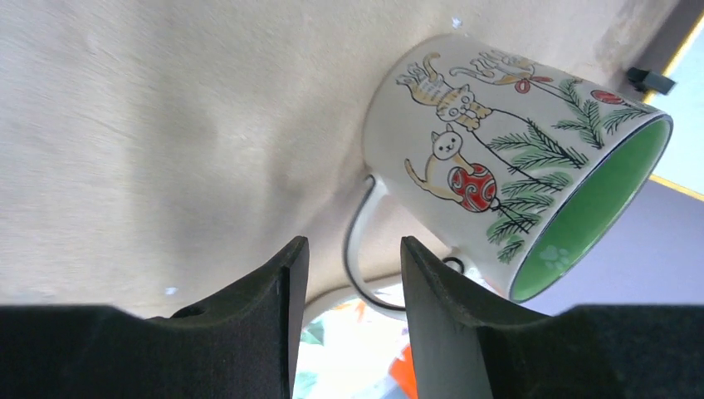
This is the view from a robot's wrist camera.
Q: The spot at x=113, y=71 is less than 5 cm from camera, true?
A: Nope
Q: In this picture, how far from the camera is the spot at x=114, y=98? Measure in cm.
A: 12.6 cm
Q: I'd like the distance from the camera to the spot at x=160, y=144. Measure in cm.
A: 14.4 cm
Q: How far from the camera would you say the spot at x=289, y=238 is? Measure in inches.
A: 8.7 in
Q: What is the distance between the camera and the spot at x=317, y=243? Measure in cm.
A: 23.8 cm
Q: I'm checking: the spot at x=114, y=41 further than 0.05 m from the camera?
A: Yep
